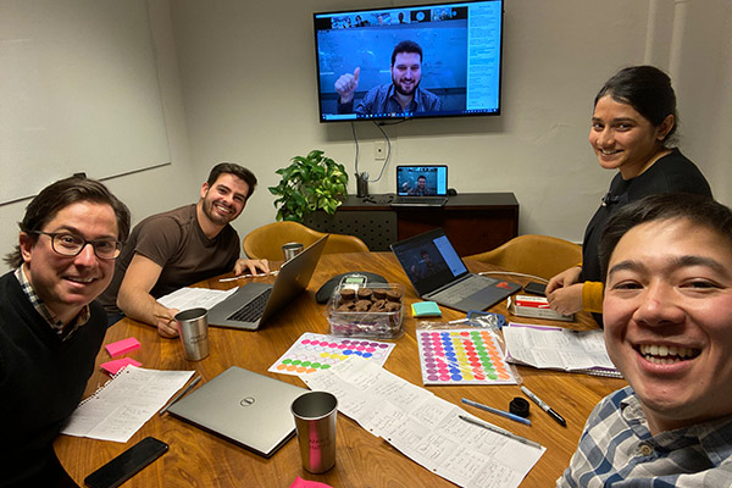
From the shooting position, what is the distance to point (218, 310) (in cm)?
161

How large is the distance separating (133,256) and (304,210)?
1.48 m

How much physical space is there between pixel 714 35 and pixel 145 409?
324 centimetres

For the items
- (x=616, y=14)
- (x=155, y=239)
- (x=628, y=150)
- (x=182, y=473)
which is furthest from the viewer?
(x=616, y=14)

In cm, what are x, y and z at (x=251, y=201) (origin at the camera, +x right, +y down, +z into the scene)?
(-100, -37, 393)

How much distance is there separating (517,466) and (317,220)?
2.62 meters

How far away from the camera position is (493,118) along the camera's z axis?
340cm

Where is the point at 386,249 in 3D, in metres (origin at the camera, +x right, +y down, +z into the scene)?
(0.15, 0.04, 3.32)

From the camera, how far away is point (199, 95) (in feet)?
12.4

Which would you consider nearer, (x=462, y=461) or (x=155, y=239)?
(x=462, y=461)

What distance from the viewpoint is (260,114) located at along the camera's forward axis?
372 centimetres

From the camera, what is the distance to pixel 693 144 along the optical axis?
273 cm

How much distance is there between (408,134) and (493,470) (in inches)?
118

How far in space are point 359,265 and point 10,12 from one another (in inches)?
84.6

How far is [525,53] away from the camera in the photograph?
3.23 m

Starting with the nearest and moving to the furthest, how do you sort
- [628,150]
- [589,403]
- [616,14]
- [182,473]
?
[182,473]
[589,403]
[628,150]
[616,14]

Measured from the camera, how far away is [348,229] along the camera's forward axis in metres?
3.31

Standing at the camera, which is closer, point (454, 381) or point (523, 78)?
point (454, 381)

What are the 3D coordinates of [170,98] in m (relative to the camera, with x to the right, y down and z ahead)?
(-1.60, -1.19, 3.65)

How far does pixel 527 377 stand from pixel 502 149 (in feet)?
8.53

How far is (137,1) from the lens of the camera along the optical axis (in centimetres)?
321

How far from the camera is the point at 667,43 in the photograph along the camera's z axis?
299 centimetres

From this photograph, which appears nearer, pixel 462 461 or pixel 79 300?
pixel 462 461
